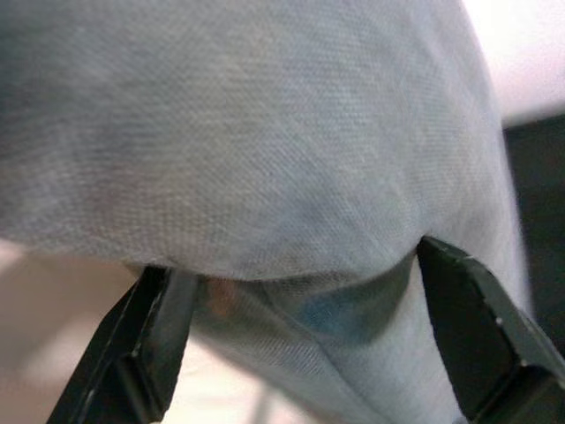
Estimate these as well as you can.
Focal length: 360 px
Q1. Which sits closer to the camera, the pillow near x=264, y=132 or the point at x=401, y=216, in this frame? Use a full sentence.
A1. In this photo, of the pillow near x=264, y=132 and the point at x=401, y=216, the one closer to the camera is the pillow near x=264, y=132.

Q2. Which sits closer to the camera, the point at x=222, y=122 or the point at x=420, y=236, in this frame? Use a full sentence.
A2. In this photo, of the point at x=222, y=122 and the point at x=420, y=236, the one closer to the camera is the point at x=222, y=122.

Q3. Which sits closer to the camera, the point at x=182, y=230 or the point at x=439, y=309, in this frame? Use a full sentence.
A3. In this photo, of the point at x=182, y=230 and the point at x=439, y=309, the one closer to the camera is the point at x=182, y=230.

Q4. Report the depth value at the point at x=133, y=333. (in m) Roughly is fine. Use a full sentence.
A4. Measured from the camera, the point at x=133, y=333 is 0.07 m away.

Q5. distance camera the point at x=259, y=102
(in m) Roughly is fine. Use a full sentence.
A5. The point at x=259, y=102 has a depth from the camera of 0.06 m.

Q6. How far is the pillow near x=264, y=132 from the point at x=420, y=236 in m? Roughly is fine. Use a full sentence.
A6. Going straight from the pillow near x=264, y=132 to the point at x=420, y=236 covers 0.06 m.

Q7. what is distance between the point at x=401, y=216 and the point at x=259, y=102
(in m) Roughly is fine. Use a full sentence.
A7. Measured in 3D, the distance from the point at x=401, y=216 to the point at x=259, y=102 is 0.05 m.

